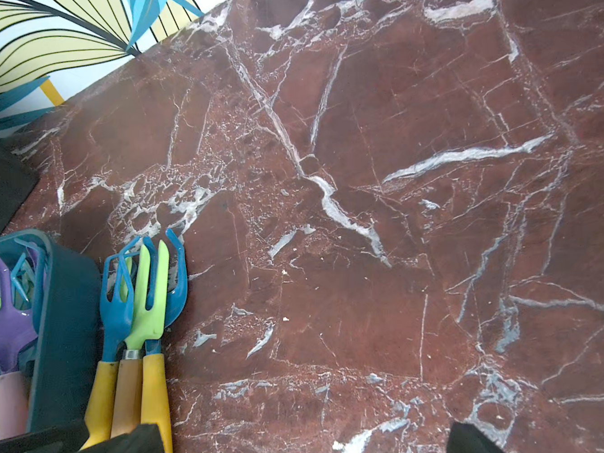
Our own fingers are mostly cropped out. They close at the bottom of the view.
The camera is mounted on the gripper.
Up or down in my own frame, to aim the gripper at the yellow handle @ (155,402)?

The gripper should go down.

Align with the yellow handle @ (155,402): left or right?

Left!

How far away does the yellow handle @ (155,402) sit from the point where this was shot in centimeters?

Depth: 27 cm.

